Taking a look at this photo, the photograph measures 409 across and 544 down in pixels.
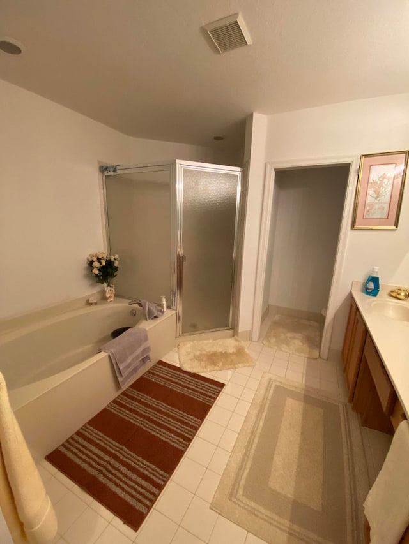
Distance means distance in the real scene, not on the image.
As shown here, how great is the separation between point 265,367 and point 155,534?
1443 millimetres

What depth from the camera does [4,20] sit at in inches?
44.5

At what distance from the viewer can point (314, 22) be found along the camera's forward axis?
111 cm

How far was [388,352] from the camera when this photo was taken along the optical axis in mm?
1069

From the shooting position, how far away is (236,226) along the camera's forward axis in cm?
243

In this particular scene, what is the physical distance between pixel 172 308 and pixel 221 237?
3.19 feet

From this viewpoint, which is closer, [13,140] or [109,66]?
[109,66]

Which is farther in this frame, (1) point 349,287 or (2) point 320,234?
(2) point 320,234

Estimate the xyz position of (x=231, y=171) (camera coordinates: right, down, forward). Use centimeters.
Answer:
(29, -106, 231)

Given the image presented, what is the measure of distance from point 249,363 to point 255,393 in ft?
1.22

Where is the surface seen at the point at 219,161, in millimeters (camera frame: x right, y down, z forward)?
(223, -1640, 3229)

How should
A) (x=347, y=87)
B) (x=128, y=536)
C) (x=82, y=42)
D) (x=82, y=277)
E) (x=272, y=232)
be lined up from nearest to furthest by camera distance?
1. (x=128, y=536)
2. (x=82, y=42)
3. (x=347, y=87)
4. (x=82, y=277)
5. (x=272, y=232)

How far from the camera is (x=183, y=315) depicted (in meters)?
2.47

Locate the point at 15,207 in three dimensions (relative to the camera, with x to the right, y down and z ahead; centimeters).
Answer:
(-158, -54, 182)

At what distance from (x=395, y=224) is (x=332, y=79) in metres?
1.22

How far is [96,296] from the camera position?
259 cm

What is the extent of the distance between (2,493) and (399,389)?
4.37ft

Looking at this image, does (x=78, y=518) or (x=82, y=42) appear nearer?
(x=78, y=518)

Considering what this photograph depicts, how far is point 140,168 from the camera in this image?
7.79 feet

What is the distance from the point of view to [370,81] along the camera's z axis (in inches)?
60.9

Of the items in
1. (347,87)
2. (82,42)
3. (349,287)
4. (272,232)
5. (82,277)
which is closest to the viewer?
(82,42)

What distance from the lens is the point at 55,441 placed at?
1.36m

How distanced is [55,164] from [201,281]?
6.03 feet
